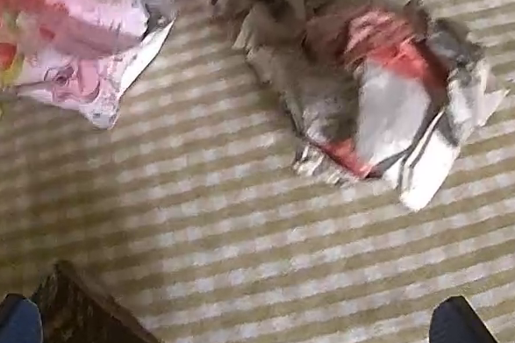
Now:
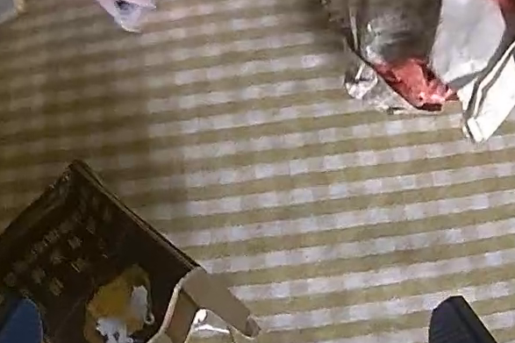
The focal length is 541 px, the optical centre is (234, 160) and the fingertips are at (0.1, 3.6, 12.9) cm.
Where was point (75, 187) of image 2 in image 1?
[62, 285]
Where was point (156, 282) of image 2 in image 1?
out of view
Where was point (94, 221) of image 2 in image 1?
[81, 315]
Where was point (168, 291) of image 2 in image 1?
out of view
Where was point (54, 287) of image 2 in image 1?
out of view
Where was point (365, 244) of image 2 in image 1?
[329, 308]
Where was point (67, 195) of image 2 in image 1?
[56, 292]
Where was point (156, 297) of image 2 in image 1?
out of view
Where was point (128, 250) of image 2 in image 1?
[112, 339]
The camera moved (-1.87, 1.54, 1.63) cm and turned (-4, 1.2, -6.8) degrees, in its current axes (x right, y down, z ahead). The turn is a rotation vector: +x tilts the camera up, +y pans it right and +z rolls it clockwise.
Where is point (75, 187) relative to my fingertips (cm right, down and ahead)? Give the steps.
Same point in image 1: (62, 285)
Lens distortion: too large to triangulate
Depth by eye ≈ 17.1 cm
Right of the camera ≈ -5.2 cm
Down from the camera ≈ 0.9 cm
From the fingertips = (right, down, depth) - fingertips = (-5.2, 0.9, 17.1) - (0.1, 3.6, 12.9) = (-5.3, -2.7, 4.2) cm
Between the fingers? no
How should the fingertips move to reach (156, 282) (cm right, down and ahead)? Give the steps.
Same point in image 1: out of view, so can't triangulate
Depth by eye ≈ 14.5 cm
Right of the camera ≈ -2.2 cm
Down from the camera ≈ 3.4 cm
From the fingertips = (right, down, depth) - fingertips = (-2.2, 3.4, 14.5) - (0.1, 3.6, 12.9) = (-2.3, -0.2, 1.6) cm
Between the fingers? no
